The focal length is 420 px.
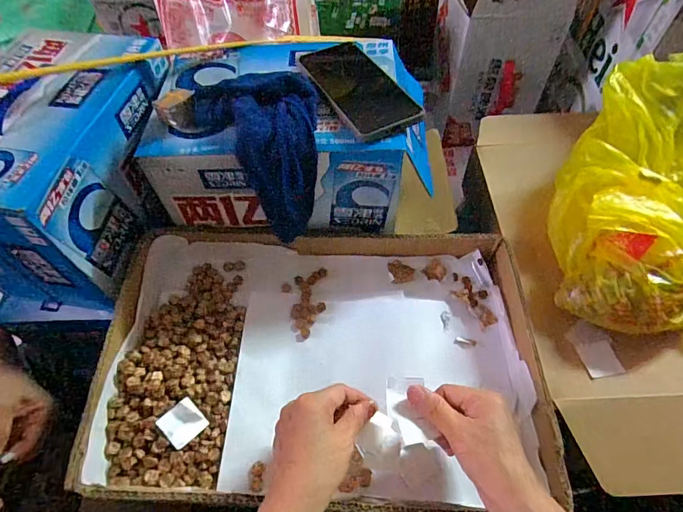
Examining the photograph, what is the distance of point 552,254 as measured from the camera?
49.3 cm

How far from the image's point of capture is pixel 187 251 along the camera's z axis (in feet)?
1.791

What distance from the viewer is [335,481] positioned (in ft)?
1.076

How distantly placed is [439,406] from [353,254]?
0.799 feet

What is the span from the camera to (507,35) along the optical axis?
725mm

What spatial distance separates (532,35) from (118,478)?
0.870 meters

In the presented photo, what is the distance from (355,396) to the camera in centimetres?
38.9

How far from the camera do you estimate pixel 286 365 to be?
471mm

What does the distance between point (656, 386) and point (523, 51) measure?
595 millimetres

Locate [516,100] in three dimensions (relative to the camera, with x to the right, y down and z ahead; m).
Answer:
(0.345, -0.308, 0.829)

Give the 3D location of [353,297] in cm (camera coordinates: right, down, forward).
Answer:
(1.5, 5.1, 52.0)

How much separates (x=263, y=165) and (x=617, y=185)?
379mm

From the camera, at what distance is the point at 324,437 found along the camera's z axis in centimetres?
33.6

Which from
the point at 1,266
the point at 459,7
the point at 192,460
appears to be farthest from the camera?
the point at 459,7

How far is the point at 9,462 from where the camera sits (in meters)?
0.435

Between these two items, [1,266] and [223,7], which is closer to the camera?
[1,266]

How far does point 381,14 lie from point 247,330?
678 millimetres

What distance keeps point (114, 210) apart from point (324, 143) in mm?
247

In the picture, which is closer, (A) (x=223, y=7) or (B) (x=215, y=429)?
(B) (x=215, y=429)

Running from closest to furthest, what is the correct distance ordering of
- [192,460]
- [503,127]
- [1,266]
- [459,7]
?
[192,460] → [1,266] → [503,127] → [459,7]

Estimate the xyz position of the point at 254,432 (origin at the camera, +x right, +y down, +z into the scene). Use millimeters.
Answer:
(-88, 179, 425)

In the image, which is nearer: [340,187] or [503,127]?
[340,187]

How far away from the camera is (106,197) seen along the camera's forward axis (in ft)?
1.476
